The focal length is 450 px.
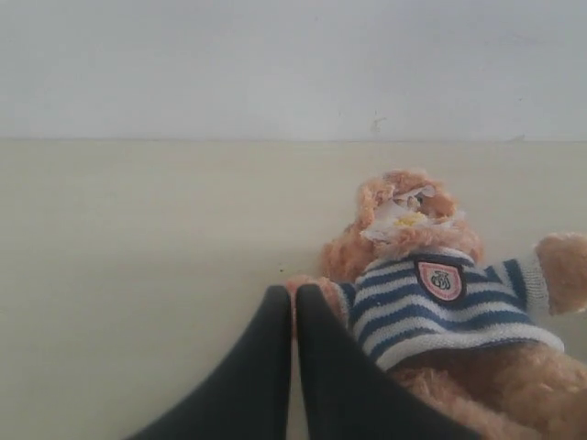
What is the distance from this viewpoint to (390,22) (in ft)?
1.97

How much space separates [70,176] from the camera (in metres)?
0.58

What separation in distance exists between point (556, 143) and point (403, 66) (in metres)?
0.28

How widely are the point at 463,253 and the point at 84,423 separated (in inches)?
11.15

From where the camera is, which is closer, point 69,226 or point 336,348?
point 336,348

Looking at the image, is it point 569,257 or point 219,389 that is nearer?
point 219,389

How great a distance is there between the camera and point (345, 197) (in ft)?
1.81

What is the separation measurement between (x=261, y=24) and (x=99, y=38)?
215mm

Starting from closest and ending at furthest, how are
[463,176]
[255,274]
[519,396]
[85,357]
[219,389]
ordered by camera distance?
[219,389]
[519,396]
[85,357]
[255,274]
[463,176]

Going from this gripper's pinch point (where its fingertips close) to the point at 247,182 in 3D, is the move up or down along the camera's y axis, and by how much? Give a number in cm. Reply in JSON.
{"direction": "up", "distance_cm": 5.3}

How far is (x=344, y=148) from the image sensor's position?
0.67 meters

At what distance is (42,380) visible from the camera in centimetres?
32.5

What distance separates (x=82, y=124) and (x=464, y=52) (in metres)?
0.55

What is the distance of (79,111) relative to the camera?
65.7cm

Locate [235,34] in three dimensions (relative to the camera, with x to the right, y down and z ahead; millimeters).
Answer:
(-75, -219, 602)

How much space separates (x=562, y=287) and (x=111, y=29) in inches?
22.77

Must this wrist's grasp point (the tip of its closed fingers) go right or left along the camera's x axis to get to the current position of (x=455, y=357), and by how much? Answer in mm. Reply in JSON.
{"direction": "right", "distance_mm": 90}

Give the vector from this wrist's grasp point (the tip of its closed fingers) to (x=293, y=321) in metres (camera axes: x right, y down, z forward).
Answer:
(-0.001, -0.006, -0.022)

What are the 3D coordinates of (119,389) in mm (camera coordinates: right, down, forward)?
(-120, 133, 320)

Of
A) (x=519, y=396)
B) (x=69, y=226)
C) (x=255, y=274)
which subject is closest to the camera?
(x=519, y=396)

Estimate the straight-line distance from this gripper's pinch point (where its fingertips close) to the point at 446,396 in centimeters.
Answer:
15.0

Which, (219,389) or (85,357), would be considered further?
(85,357)

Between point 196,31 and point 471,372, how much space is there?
51.9cm

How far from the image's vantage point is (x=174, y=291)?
405 millimetres

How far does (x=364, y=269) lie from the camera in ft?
1.12

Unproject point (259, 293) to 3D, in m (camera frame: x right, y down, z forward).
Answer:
(-0.029, 0.084, 0.403)

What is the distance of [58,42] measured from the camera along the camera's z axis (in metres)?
0.60
